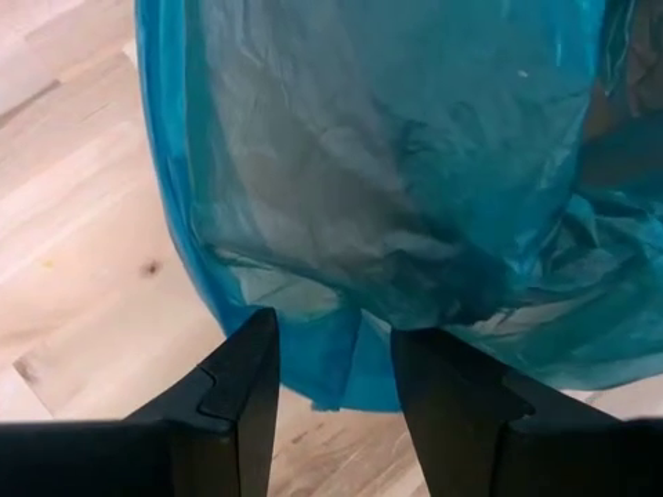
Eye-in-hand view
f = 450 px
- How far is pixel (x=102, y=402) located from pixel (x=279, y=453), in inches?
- 4.5 inches
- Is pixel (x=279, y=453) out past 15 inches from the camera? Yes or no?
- no
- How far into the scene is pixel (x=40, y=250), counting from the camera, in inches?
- 10.5 inches
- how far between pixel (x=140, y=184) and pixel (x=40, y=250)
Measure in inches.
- 2.9 inches
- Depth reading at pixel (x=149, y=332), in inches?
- 10.8 inches
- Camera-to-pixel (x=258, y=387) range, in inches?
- 2.9 inches
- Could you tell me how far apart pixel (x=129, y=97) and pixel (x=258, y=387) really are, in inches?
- 11.3 inches
